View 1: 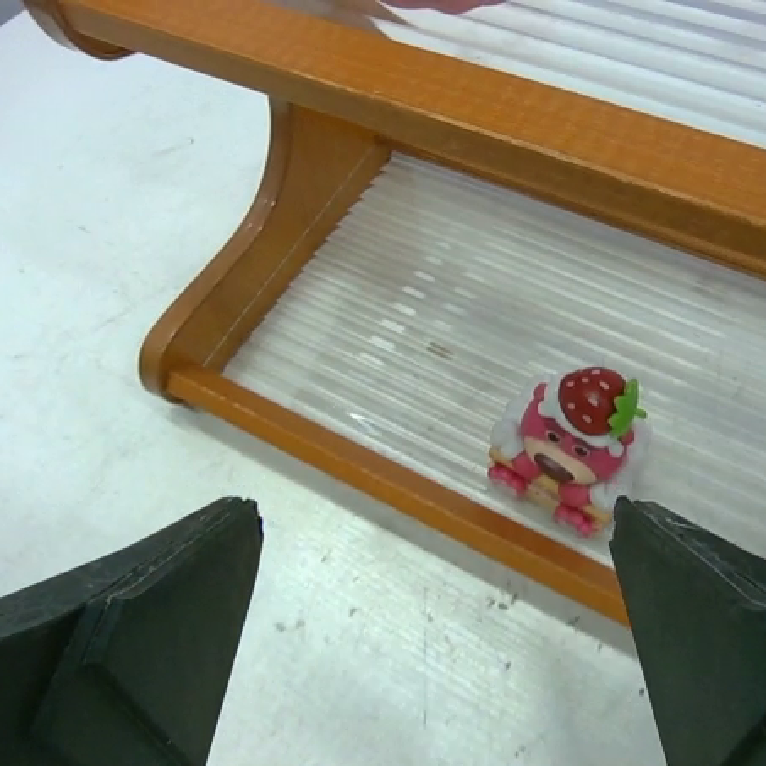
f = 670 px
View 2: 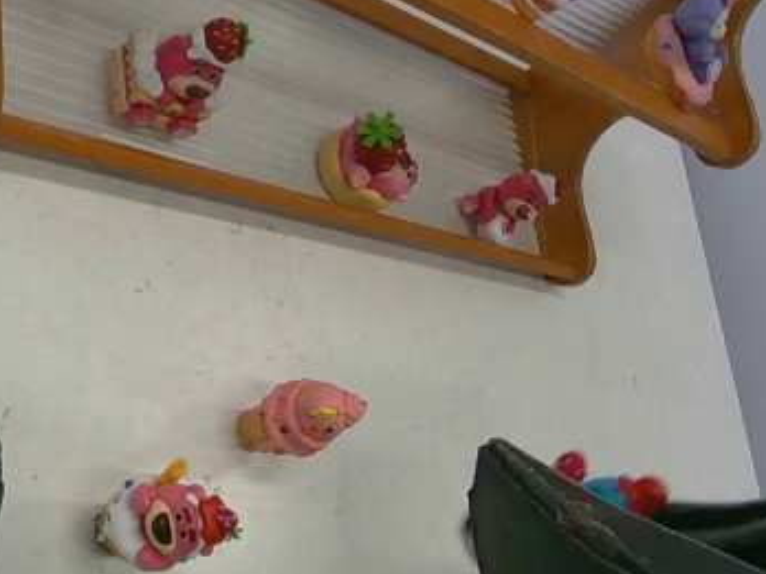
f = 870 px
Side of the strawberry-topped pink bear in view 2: left.
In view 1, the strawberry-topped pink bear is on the right.
